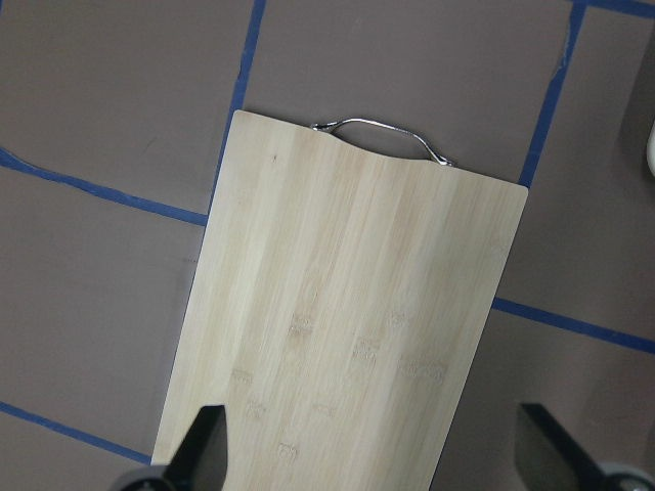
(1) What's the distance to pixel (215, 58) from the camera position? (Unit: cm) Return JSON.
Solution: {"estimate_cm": 40.0}
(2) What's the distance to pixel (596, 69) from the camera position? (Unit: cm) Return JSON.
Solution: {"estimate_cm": 35.4}
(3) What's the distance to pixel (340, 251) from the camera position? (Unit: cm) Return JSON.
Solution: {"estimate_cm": 39.3}
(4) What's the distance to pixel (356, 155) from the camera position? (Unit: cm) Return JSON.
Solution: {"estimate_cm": 38.4}
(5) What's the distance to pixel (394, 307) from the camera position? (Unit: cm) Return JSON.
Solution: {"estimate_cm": 39.2}
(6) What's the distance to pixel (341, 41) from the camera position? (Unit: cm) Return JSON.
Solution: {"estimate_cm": 38.2}
